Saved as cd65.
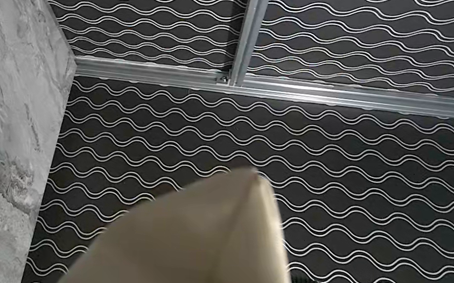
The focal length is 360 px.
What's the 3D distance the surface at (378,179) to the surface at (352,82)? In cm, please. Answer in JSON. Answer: {"value_cm": 20.8}
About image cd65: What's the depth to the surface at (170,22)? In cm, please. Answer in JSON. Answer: {"value_cm": 72.4}
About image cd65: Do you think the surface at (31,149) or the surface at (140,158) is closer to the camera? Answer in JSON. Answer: {"value": "surface at (31,149)"}
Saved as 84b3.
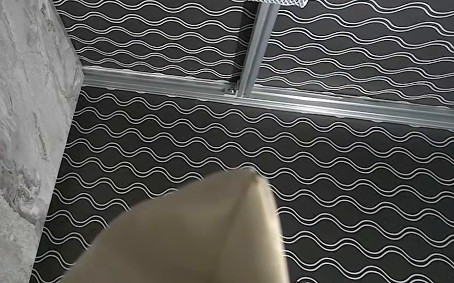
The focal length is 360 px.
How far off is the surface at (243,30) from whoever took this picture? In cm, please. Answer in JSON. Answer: {"value_cm": 71.6}
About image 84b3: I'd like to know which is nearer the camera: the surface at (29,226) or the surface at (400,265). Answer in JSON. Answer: {"value": "surface at (29,226)"}
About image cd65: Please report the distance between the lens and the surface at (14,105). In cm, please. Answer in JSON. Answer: {"value_cm": 54.9}
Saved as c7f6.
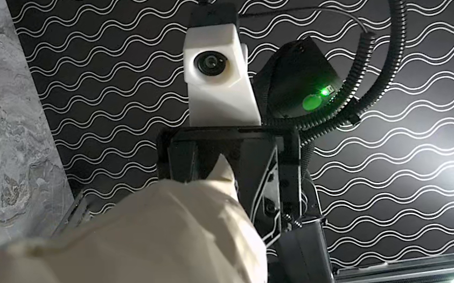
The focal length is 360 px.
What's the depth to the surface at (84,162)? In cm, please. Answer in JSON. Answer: {"value_cm": 78.2}
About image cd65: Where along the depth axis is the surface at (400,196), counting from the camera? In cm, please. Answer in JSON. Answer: {"value_cm": 87.4}
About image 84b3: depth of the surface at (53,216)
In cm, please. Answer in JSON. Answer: {"value_cm": 76.7}
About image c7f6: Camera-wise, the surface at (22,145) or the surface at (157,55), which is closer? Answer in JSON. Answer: {"value": "surface at (22,145)"}
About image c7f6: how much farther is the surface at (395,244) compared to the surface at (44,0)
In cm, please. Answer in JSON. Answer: {"value_cm": 16.9}
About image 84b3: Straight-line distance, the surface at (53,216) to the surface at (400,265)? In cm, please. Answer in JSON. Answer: {"value_cm": 71.6}
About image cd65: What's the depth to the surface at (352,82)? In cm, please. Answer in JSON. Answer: {"value_cm": 90.6}
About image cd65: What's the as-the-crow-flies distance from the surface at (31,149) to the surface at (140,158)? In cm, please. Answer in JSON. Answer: {"value_cm": 25.8}
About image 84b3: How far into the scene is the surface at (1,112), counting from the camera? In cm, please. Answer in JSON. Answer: {"value_cm": 48.4}
